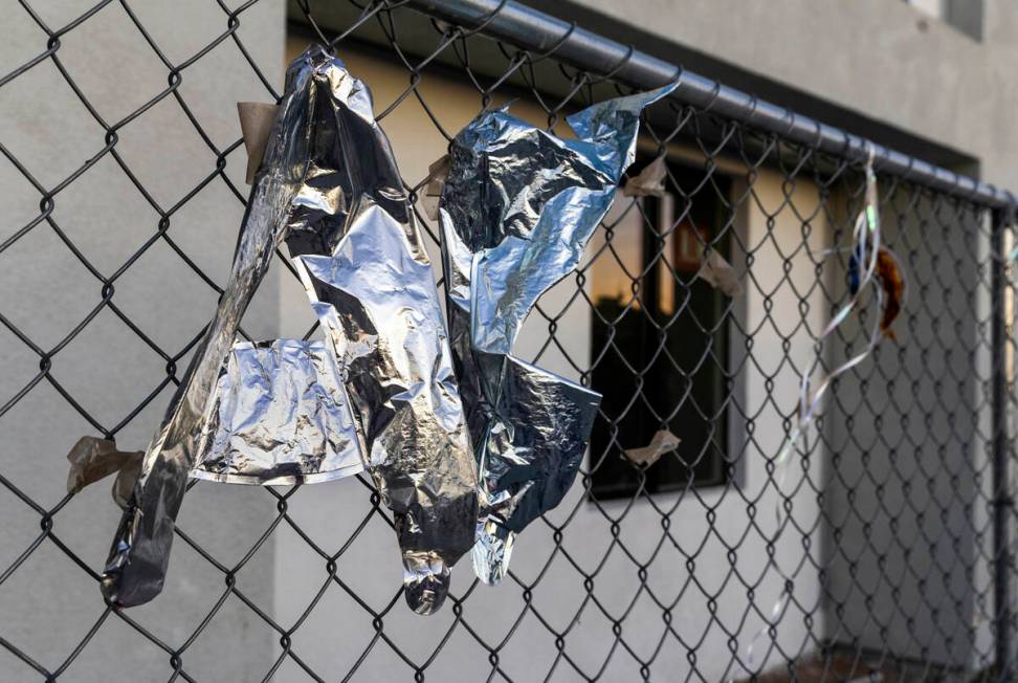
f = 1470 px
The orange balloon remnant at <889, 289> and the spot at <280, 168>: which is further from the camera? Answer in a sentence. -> When the orange balloon remnant at <889, 289> and the spot at <280, 168> are compared by camera distance, the farther is the orange balloon remnant at <889, 289>.
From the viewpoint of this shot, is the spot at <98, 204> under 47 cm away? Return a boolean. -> false
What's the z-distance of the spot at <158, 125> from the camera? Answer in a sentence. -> Seen from the camera, the spot at <158, 125> lies at a depth of 119.2 cm.
